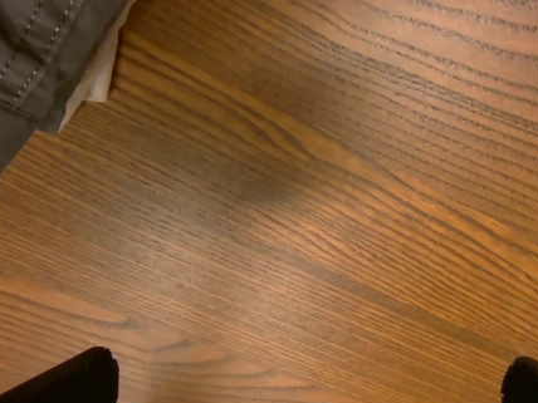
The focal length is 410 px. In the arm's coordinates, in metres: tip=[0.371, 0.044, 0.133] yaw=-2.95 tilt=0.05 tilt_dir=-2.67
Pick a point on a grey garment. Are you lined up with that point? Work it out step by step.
Grey garment: at (0, 50)
Going straight down, the gripper lands at: (300, 179)
Offset right in the picture ≈ -0.089 m
Offset up in the picture ≈ 0.066 m
Picture right, in the arm's axes = (cos(yaw), sin(yaw)) = (cos(-2.95), sin(-2.95)) = (-0.982, -0.190)
Picture up, in the arm's axes = (-sin(yaw), cos(yaw)) = (0.190, -0.982)
Move = offset right * picture right + offset up * picture up = -0.089 * (-0.982, -0.190) + 0.066 * (0.190, -0.982) = (0.100, -0.048) m
Target = tip + move = (0.371, 0.044) + (0.100, -0.048) = (0.471, -0.004) m
Distance to move = sqrt(0.100^2 + (-0.048)^2) = 0.111 m
Lined up (within 0.02 m)? 0.111 >= 0.02, so no
